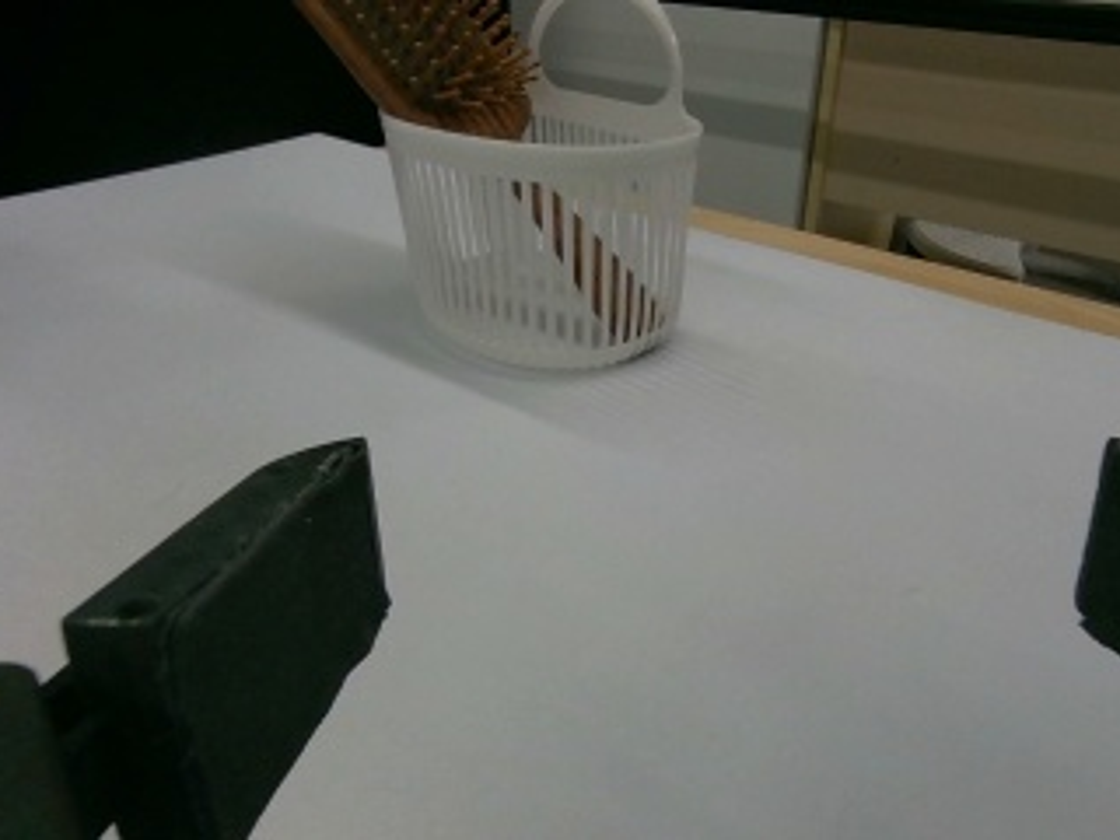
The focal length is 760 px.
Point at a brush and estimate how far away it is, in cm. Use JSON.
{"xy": [428, 54], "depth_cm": 30.2}
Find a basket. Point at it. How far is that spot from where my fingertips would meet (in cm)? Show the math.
Where the fingertips would meet: pixel (720, 463), depth ≈ 11.2 cm
Basket: pixel (540, 236), depth ≈ 28.7 cm
Ahead = object depth - fingertip depth = 28.7 - 11.2 = 17.5 cm
Right of the fingertips ≈ -5.4 cm
Down from the fingertips ≈ -7.5 cm
Straight-line distance = √(ahead² + right² + down²) = √(17.5² + (-5.4)² + (-7.5)²) = 19.8 cm
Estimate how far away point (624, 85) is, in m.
1.63
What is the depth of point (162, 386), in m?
0.30
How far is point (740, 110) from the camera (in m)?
1.50
